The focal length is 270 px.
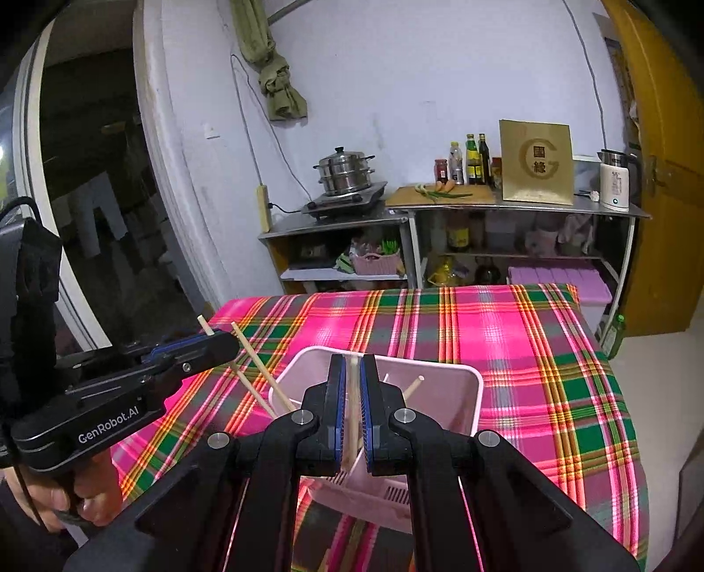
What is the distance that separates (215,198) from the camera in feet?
3.303

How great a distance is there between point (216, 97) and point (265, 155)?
42.7 cm

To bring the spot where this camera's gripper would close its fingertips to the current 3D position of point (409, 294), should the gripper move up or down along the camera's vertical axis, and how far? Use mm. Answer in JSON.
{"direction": "up", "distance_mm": 38}

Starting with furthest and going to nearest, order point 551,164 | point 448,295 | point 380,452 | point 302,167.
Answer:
point 302,167, point 551,164, point 448,295, point 380,452

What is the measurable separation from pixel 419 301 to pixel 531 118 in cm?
123.3

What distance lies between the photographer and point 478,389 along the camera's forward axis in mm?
148

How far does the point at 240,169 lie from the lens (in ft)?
3.596

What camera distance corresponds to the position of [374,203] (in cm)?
116.6

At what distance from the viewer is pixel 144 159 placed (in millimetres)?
1909

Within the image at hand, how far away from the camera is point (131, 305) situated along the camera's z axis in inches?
88.48

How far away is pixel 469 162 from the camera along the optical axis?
1.118m

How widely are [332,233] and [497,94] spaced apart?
113.9 cm

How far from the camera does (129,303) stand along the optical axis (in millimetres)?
2219

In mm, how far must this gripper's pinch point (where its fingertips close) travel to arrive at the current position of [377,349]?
279

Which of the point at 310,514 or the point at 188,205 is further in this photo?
the point at 188,205

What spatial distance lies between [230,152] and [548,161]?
51.21 inches

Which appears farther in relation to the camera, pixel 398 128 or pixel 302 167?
pixel 302 167

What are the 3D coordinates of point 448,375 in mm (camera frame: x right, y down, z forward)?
(69, 56, 174)

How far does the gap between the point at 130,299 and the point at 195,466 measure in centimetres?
321.1

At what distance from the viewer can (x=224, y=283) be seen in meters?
1.138

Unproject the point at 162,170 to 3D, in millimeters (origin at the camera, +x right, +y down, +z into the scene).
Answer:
(-802, -535, 857)

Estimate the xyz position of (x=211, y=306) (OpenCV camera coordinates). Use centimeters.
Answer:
(-70.1, 5.4, 124.4)

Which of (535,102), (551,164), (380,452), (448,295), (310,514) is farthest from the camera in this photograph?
(535,102)

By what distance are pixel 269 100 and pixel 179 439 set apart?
159.3cm

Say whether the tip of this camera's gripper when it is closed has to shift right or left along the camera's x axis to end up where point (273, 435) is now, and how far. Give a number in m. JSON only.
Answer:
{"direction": "left", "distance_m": 0.024}

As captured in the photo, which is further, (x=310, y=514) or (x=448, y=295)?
(x=448, y=295)

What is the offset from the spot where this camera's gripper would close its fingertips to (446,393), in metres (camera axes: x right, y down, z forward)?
(0.070, 0.035, 0.051)
